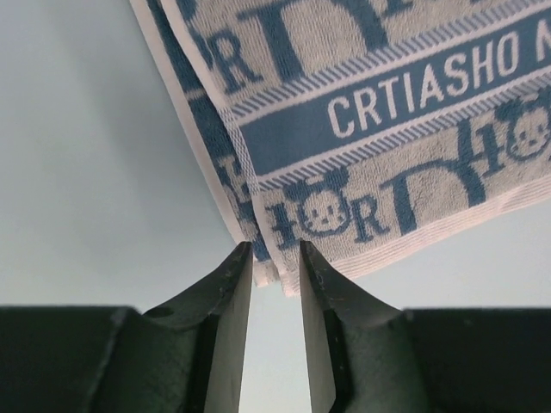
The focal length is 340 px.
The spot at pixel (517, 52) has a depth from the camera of 160mm.
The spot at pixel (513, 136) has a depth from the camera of 179mm.
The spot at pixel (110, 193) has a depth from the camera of 163mm.
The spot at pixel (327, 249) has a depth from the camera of 186mm.
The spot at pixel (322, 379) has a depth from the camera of 65mm.
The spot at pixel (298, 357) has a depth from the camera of 221mm.
